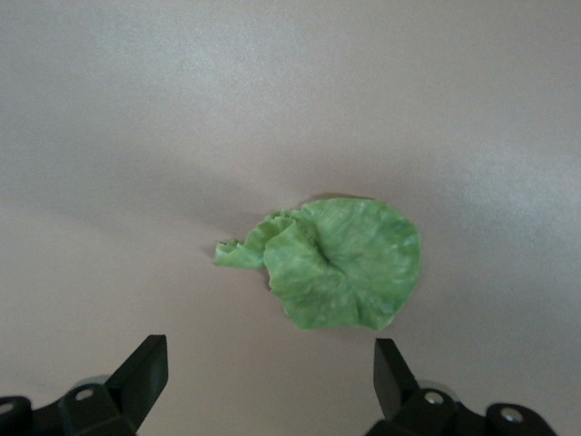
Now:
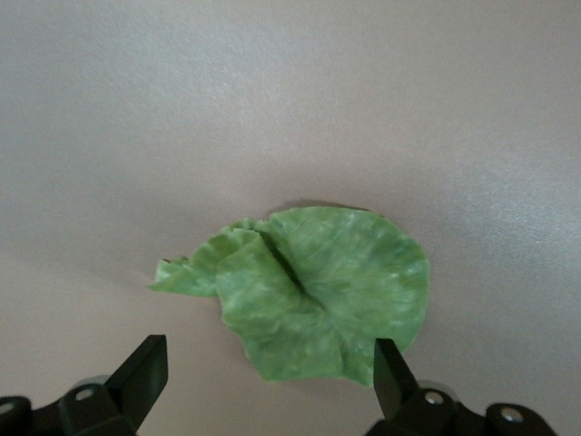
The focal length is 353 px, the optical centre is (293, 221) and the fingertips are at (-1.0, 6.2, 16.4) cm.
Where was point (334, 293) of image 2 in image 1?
[350, 261]
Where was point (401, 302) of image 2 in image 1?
[400, 266]
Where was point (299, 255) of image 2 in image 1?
[324, 234]
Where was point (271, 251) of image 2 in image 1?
[304, 232]
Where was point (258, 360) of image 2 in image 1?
[295, 314]
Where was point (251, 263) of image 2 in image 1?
[289, 242]
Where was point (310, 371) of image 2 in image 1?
[335, 320]
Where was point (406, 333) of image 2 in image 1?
[404, 289]
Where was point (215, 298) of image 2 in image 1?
[263, 269]
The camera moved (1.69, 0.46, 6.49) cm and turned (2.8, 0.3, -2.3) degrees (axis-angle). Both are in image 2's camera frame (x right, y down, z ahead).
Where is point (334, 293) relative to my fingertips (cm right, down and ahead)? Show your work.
Match in image 1: (350, 261)
Lens distortion: small, but the shift is too small to rely on once the turn is undone
Depth ≈ 18.9 cm
Right of the camera = (x − centre x) × depth / focal length = (334 − 293) × 18.9 / 353 = 2.2 cm
Down from the camera = (y − centre y) × depth / focal length = (293 − 221) × 18.9 / 353 = 3.9 cm
Offset = (right, down, depth) − fingertips = (2.2, 3.9, 18.9) − (-1.0, 6.2, 16.4) = (3.2, -2.3, 2.5) cm
Is that point where the fingertips would close? no
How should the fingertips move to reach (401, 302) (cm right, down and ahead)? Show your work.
Match in image 1: (400, 266)
Lens distortion: small
Corrected for the turn = (400, 266) rotated by (-2.8, -0.3, 2.3) degrees = (397, 288)
Parallax in y = 288 − 302 = -14 px
Pixels from centre = 288 − 221 = 67 px
Depth = (focal length × move down − pixels from centre × move ahead) / parallax = (353 × 0.46 − 67 × 6.49) / (-14) = (162.38 − 434.83) / (-14) = -272.45 / (-14) = 19.5 cm
Right of the camera = (x − centre x) × depth / focal length = (401 − 293) × 19.5 / 353 = 6.0 cm
Down from the camera = (y − centre y) × depth / focal length = (302 − 221) × 19.5 / 353 = 4.5 cm
Offset = (right, down, depth) − fingertips = (6.0, 4.5, 19.5) − (-1.0, 6.2, 16.4) = (7.0, -1.7, 3.1) cm
Is that point where the fingertips would close? no
